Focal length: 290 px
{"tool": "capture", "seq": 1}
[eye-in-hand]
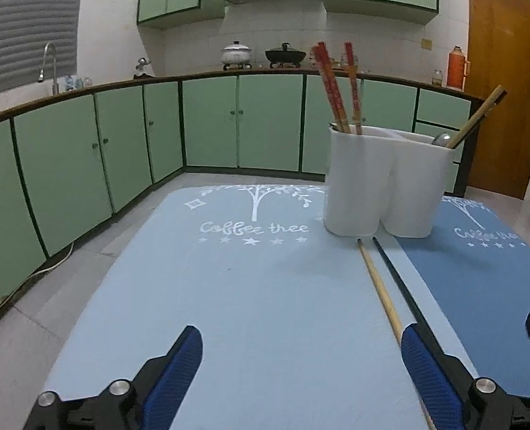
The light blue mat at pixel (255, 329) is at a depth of 8.2in.
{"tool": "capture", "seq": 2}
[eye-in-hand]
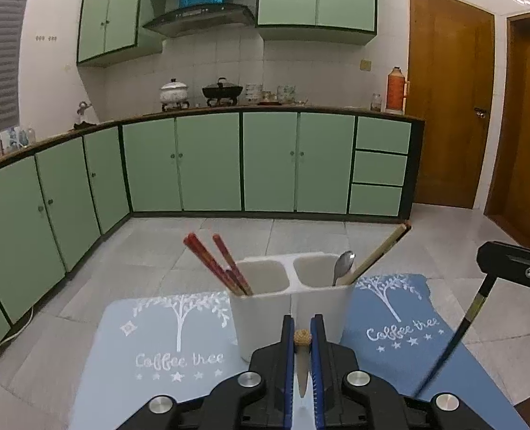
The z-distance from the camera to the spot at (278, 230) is 73.2in.
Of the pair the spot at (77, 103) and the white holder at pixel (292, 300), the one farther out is the spot at (77, 103).
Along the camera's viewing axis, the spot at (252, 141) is 72.6in out.
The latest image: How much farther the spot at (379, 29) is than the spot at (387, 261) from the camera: 14.9in.
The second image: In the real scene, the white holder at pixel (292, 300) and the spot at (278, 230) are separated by 61.2in, point to point.
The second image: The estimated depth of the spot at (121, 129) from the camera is 74.9in.
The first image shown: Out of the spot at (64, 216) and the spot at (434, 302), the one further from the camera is the spot at (64, 216).
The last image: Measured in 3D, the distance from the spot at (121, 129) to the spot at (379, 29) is 84.0in.
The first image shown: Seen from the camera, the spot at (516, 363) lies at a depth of 5.5in.
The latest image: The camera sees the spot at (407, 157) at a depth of 68.0in.
